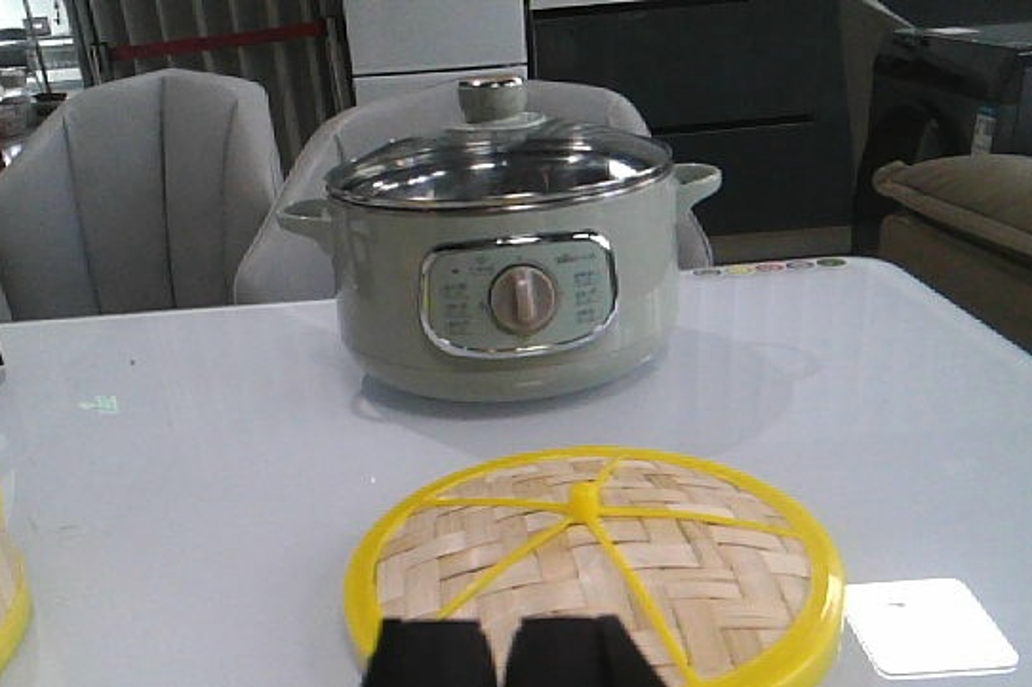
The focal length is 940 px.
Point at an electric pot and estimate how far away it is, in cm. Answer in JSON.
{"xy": [499, 246], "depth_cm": 55.6}
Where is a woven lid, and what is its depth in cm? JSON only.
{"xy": [714, 569], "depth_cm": 39.1}
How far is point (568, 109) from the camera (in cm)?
102.6
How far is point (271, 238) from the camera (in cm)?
98.0
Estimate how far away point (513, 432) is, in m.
0.599
